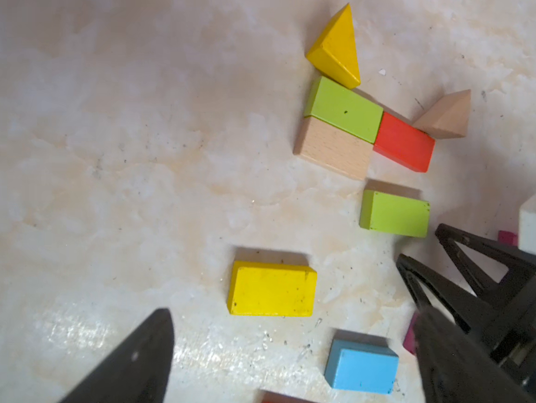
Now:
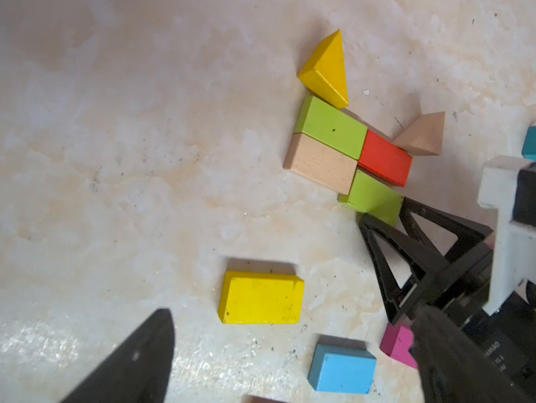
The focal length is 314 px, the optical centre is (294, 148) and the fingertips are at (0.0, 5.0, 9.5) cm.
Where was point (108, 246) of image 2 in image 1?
[113, 234]
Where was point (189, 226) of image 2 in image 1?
[195, 214]
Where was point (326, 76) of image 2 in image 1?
[336, 54]
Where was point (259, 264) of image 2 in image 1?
[269, 253]
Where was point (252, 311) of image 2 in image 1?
[261, 302]
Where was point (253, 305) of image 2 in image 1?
[262, 296]
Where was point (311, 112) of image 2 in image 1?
[321, 93]
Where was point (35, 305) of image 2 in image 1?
[42, 292]
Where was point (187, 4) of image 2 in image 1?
out of view
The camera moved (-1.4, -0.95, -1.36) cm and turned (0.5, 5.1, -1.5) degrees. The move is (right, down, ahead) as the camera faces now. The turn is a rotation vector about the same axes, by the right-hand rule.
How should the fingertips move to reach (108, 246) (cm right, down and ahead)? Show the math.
In image 1: (113, 234)
Lens distortion: small
Corrected for the turn = (113, 234) rotated by (-0.5, -5.1, 1.5) degrees = (71, 237)
Shift in x = 71 - 108 = -37 px
Pixels from centre = 71 - 294 = -223 px
Depth = (focal length * move right - pixels from centre * move ahead) / shift = (314 * (-1.4) - (-223) * (-1.36)) / (-37) = (-439.6 - 303.28) / (-37) = -742.88 / (-37) = 20.1 cm
Right of the camera ≈ -11.9 cm
Down from the camera ≈ 5.9 cm
Offset = (right, down, depth) - fingertips = (-11.9, 5.9, 20.1) - (0.0, 5.0, 9.5) = (-11.9, 0.9, 10.6) cm
Between the fingers? no
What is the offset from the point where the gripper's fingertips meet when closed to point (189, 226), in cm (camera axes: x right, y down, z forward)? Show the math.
In image 1: (195, 214)
Lens distortion: small
Corrected for the turn = (195, 214) rotated by (-0.5, -5.1, 1.5) degrees = (161, 216)
Shift in x = 161 - 189 = -28 px
Pixels from centre = 161 - 294 = -133 px
Depth = (focal length * move right - pixels from centre * move ahead) / shift = (314 * (-1.4) - (-133) * (-1.36)) / (-28) = (-439.6 - 180.88) / (-28) = -620.48 / (-28) = 22.2 cm
Right of the camera ≈ -7.4 cm
Down from the camera ≈ 5.1 cm
Offset = (right, down, depth) - fingertips = (-7.4, 5.1, 22.2) - (0.0, 5.0, 9.5) = (-7.4, 0.1, 12.7) cm
Between the fingers? no
